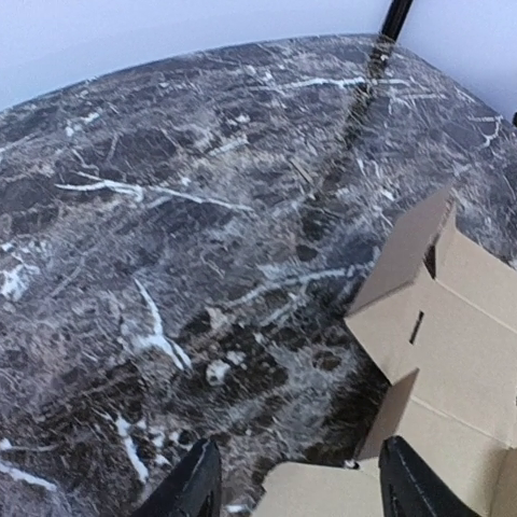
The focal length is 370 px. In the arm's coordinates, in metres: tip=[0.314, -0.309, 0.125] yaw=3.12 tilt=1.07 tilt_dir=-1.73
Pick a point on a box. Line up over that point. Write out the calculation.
Box: pixel (461, 333)
Spot straight below the gripper: (254, 475)
Gap right in the image ≈ 0.156 m
Gap up in the image ≈ 0.099 m
Image right, in the arm's axes = (cos(yaw), sin(yaw)) = (cos(3.12), sin(3.12)) = (-1.000, 0.022)
Image up, in the arm's axes = (-sin(yaw), cos(yaw)) = (-0.022, -1.000)
Move = gap right × image right + gap up × image up = 0.156 × (-1.000, 0.022) + 0.099 × (-0.022, -1.000) = (-0.158, -0.096) m
Target = tip + move = (0.314, -0.309) + (-0.158, -0.096) = (0.156, -0.405) m
Distance to move = √((-0.158)² + (-0.096)²) = 0.185 m
Lined up before the move (within 0.02 m)? 0.185 ≥ 0.02, so no
